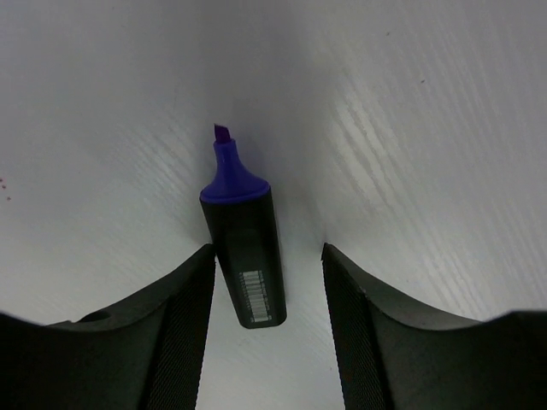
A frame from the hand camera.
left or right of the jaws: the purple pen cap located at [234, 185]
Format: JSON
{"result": "left"}
